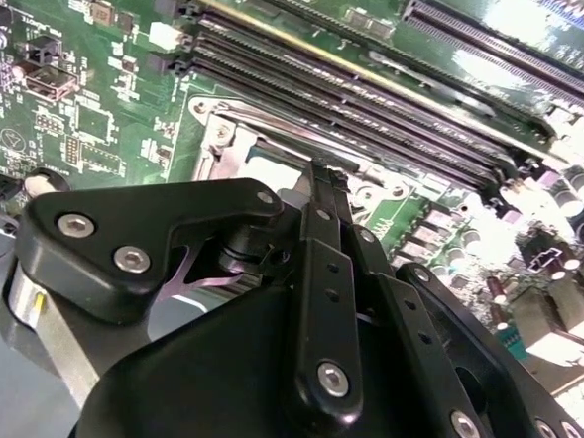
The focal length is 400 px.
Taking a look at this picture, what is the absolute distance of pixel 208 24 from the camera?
14.2cm

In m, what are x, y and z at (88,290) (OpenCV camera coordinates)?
(-0.035, 0.012, 0.067)

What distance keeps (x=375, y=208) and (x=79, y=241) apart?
0.446 ft

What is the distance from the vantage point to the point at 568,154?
13.1 cm

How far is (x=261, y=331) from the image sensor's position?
7.5 cm

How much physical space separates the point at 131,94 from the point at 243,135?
0.052 metres

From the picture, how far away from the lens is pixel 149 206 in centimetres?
8.6

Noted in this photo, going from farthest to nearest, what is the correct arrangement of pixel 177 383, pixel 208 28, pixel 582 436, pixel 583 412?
pixel 583 412 > pixel 208 28 > pixel 582 436 > pixel 177 383

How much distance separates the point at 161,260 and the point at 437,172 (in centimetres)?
12.7

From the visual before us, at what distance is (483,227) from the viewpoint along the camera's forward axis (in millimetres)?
184

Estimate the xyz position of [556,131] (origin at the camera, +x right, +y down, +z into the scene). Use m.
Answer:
(0.103, -0.034, 0.151)

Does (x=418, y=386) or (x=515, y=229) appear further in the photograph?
(x=515, y=229)

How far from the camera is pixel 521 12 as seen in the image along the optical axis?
128 millimetres

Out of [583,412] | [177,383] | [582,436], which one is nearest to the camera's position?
[177,383]

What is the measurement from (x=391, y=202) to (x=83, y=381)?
0.480ft

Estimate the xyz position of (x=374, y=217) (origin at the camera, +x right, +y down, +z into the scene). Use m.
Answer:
(0.039, -0.001, 0.189)

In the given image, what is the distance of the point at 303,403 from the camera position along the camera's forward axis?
0.058 metres

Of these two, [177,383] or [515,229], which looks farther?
[515,229]

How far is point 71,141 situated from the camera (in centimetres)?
18.7

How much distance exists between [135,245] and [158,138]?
0.117 metres

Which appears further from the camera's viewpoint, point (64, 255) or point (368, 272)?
point (368, 272)

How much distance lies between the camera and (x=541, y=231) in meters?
0.180

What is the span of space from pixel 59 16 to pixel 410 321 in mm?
168
